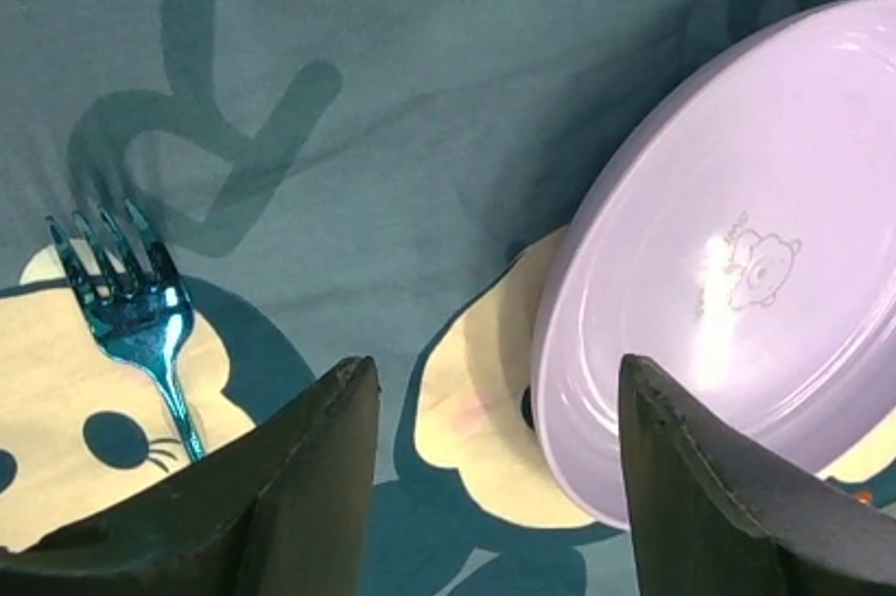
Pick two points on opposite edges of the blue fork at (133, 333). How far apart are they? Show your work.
True span: about 2.3 cm
Endpoints: (101, 348), (190, 308)
Span in pixels = sqrt((190 - 101)^2 + (348 - 308)^2) = 98 px
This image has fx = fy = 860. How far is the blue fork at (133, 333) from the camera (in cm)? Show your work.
Depth = focal length * true span / span in pixels = 860 * 2.3 / 98 = 20.2 cm
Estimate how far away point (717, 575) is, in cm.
8.1
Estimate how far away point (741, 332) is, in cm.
31.1
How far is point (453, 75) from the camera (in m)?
0.212
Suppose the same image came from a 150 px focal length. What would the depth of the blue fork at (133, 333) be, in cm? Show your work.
Depth = focal length * true span / span in pixels = 150 * 2.3 / 98 = 3.5 cm
